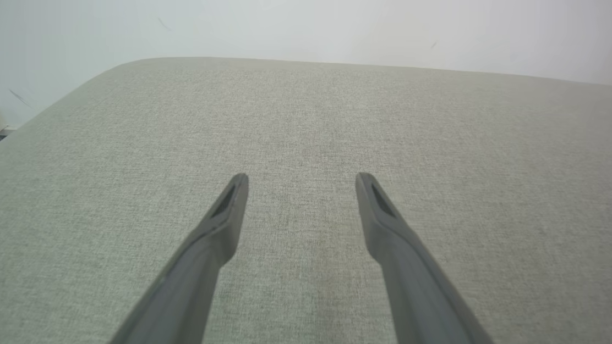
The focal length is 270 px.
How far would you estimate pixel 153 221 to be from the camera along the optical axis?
17.5 centimetres

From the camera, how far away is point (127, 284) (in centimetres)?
14.7

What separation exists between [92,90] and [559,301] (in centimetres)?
50.0

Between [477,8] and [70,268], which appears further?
[477,8]

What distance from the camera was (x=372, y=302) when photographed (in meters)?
0.15

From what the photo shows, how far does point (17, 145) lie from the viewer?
0.24 metres

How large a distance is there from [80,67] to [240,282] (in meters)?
0.75

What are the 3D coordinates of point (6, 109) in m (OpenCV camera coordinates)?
(-0.827, -0.175, 0.668)

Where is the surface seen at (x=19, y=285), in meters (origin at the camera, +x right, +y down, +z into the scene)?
(-0.171, 0.068, 0.143)

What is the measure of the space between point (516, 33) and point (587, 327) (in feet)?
2.09

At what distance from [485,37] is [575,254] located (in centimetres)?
56.2

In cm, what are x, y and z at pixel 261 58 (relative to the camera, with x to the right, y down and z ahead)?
(-10.0, -25.9, 60.1)

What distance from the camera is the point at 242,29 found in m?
0.57

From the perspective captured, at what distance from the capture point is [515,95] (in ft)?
1.14

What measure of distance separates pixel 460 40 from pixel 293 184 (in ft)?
1.92

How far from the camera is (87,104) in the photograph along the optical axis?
0.979 feet

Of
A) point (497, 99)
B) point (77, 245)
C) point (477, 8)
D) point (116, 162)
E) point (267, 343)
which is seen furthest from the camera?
point (477, 8)

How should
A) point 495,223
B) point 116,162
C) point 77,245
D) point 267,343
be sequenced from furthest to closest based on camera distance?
point 116,162 → point 495,223 → point 77,245 → point 267,343

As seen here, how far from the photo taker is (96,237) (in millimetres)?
166

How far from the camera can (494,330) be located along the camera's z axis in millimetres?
140

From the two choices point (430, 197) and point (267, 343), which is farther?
point (430, 197)

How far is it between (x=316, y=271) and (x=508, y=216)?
14.8cm

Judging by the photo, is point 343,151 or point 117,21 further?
point 117,21
